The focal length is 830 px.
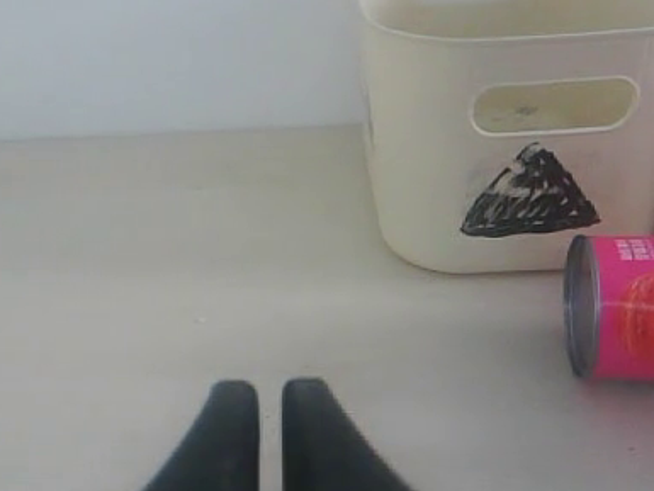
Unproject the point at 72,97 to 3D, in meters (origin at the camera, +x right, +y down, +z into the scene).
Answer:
(-0.211, -0.123, 0.683)

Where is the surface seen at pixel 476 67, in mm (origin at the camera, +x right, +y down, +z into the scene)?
(72, -86, 411)

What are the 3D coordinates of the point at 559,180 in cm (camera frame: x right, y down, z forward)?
(12.3, -3.4, 45.4)

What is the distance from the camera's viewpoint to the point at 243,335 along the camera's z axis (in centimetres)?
45.1

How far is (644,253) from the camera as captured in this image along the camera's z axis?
38.5 cm

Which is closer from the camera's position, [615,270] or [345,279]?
[615,270]

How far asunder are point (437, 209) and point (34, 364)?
23.3cm

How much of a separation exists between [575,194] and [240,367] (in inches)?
7.92

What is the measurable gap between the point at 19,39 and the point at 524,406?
48.6 cm

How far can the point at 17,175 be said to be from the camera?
63.6cm

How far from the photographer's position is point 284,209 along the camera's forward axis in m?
0.575

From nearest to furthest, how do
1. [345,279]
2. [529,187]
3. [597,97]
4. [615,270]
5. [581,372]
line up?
[615,270] → [581,372] → [529,187] → [345,279] → [597,97]

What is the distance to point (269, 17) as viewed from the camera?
64.9 cm

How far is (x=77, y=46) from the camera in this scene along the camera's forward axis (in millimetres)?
659

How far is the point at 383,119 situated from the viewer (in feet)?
1.534

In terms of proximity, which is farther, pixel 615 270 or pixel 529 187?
pixel 529 187

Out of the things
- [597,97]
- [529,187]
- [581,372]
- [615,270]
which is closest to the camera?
[615,270]

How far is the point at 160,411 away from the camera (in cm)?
40.0

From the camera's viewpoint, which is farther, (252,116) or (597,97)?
(252,116)

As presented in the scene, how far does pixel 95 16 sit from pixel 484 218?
362mm

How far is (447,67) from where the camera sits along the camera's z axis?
0.413 meters

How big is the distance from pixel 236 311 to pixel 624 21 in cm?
31.3

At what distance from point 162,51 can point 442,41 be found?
1.057 ft
